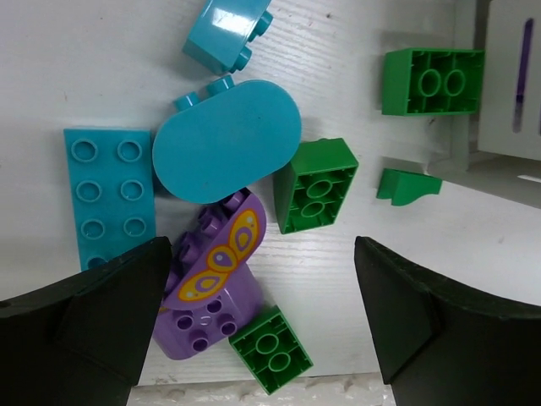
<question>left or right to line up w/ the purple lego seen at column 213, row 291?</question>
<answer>Left.</answer>
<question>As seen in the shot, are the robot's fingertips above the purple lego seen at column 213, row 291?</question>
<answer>Yes.</answer>
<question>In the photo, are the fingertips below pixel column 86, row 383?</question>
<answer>No.</answer>
